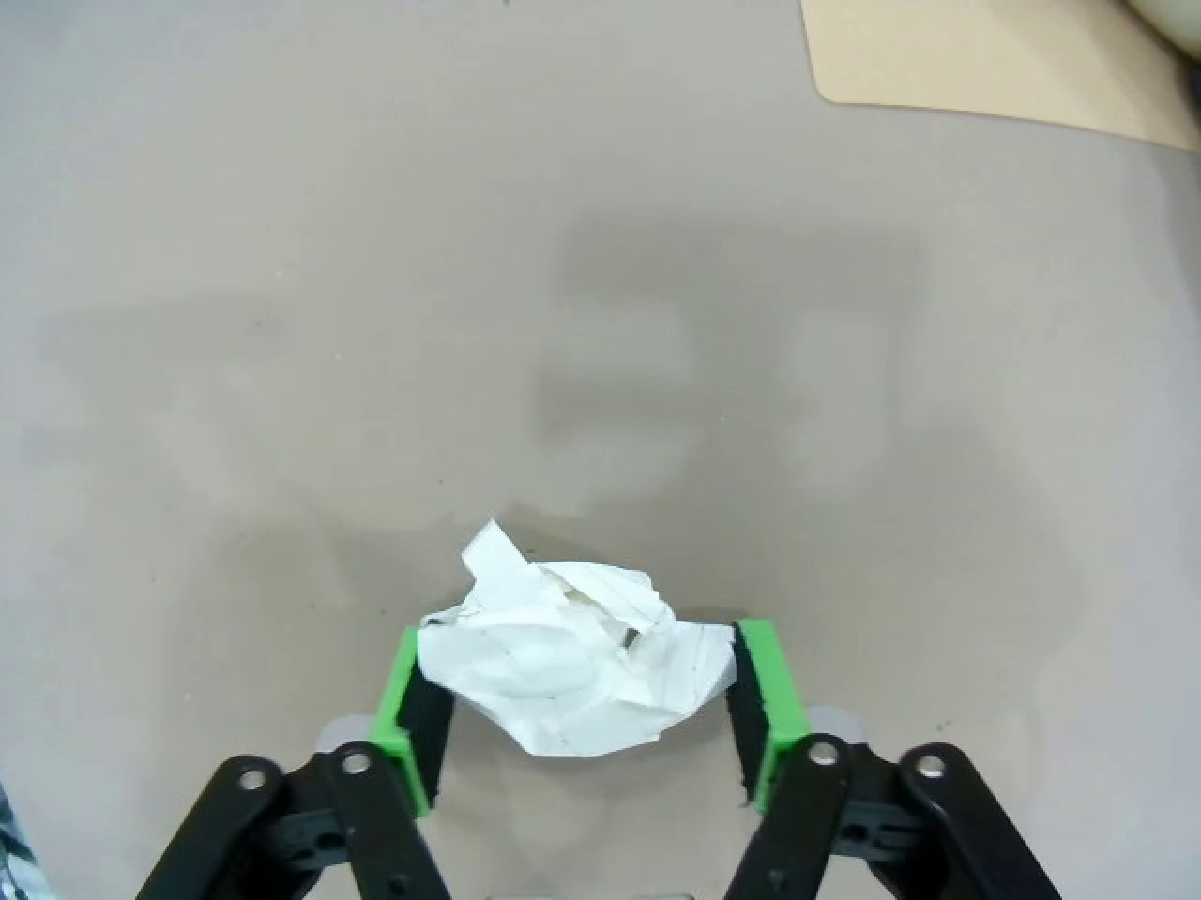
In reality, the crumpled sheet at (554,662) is 2 in wide.
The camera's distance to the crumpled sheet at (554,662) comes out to 5 in.
